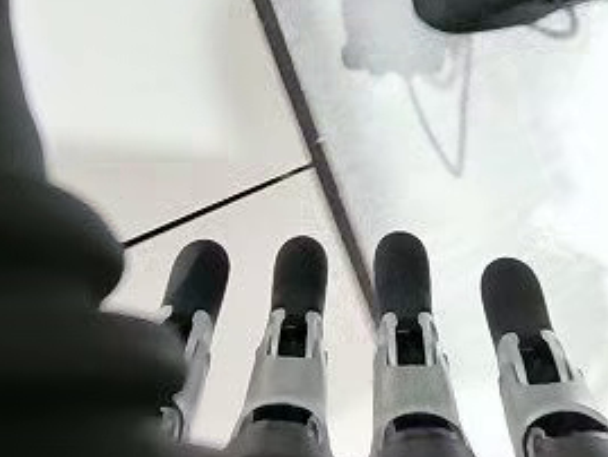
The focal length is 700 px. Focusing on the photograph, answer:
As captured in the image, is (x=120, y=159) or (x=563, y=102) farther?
(x=563, y=102)

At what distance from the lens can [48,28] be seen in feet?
1.049

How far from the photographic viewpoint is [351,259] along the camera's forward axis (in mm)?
604

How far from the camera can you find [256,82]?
49.9cm

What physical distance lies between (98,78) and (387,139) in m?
0.290

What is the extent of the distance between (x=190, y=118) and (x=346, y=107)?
20.6 cm

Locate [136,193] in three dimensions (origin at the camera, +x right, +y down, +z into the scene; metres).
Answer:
(-0.081, -0.018, 0.345)

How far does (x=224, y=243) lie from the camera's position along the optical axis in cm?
40.0

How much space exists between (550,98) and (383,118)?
0.434 feet

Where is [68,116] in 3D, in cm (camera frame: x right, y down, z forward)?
(-10.5, -5.1, 31.6)

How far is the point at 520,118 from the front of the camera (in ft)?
1.772

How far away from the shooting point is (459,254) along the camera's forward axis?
0.578 metres

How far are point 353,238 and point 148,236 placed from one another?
0.278 metres

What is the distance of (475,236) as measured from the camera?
0.571 metres

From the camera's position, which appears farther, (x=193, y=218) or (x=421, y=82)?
(x=421, y=82)

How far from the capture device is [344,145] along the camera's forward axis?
23.16 inches

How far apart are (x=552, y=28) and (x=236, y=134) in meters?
0.261

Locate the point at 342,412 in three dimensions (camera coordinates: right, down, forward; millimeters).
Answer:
(25, 115, 475)

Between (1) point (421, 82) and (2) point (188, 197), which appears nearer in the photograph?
(2) point (188, 197)

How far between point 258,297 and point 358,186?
20.0cm

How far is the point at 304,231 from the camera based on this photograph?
494 millimetres
